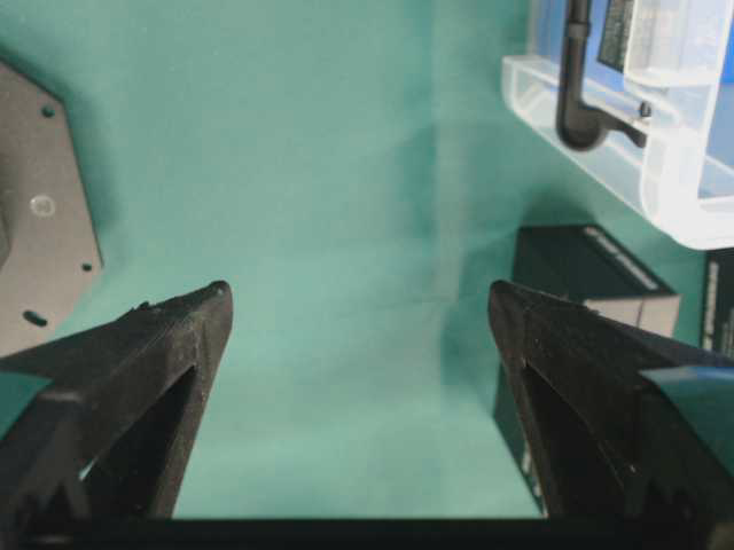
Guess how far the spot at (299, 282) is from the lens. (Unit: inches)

16.4 inches

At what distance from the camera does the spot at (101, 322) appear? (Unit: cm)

40.5 centimetres

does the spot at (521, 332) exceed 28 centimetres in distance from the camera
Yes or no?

no

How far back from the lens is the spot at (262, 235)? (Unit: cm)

40.0 centimetres

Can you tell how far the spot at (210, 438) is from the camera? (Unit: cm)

45.4 centimetres

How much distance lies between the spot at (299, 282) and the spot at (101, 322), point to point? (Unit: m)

0.112 metres

